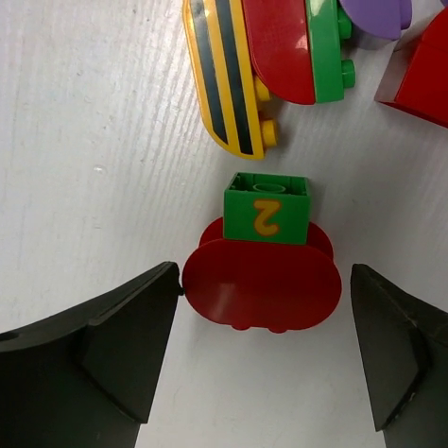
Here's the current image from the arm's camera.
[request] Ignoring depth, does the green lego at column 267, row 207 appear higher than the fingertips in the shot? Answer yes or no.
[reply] Yes.
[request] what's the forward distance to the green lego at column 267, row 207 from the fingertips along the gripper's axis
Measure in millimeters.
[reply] About 10mm.
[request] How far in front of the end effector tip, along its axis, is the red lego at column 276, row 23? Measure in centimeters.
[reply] About 4.1cm.
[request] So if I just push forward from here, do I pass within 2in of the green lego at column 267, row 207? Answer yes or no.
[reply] Yes.
